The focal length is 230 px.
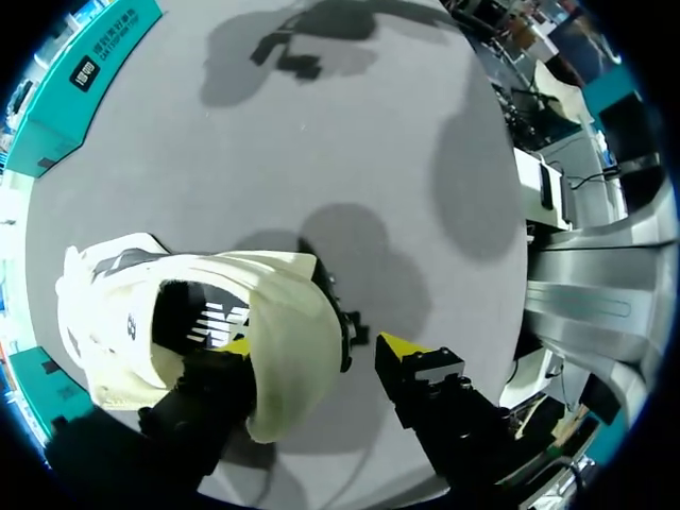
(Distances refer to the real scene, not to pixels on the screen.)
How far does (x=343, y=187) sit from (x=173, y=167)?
0.160 meters

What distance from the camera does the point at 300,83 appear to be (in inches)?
6.74

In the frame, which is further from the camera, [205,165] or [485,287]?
[485,287]

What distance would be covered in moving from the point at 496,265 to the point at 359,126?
190mm

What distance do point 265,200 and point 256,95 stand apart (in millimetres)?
112

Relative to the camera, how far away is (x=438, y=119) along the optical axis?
0.183 metres

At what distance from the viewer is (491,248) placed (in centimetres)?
18.5

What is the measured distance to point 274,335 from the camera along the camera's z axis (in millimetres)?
66

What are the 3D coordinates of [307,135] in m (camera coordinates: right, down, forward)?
(-0.021, -0.101, 0.171)

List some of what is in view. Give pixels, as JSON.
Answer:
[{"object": "insole", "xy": [203, 320]}]

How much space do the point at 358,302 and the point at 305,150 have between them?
0.130 metres

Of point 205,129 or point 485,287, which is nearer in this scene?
point 205,129

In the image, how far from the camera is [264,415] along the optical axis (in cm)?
5.7

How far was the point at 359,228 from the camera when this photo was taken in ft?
0.571

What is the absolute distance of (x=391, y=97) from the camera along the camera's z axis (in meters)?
0.179

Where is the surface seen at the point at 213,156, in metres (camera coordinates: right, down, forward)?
(-0.105, -0.086, 0.164)

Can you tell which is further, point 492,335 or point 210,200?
point 492,335

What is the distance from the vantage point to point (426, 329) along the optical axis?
0.178 meters
